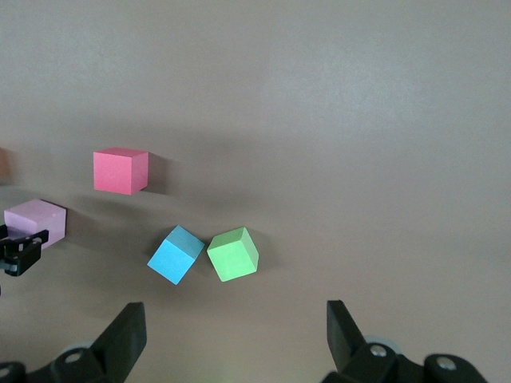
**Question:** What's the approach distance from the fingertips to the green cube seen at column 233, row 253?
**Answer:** 30.9cm

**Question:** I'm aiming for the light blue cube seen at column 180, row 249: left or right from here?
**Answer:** left

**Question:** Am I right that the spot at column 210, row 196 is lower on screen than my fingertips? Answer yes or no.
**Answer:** no

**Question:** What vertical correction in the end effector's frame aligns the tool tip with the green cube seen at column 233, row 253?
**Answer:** 7.0cm down

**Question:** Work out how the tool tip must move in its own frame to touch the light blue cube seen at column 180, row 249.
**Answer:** 10.8cm to the left / 6.6cm down / 31.7cm forward

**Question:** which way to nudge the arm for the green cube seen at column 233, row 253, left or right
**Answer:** left

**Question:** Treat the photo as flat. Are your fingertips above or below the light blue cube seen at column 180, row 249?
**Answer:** below

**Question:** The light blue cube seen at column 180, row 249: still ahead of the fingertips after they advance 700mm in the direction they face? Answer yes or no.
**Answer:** no

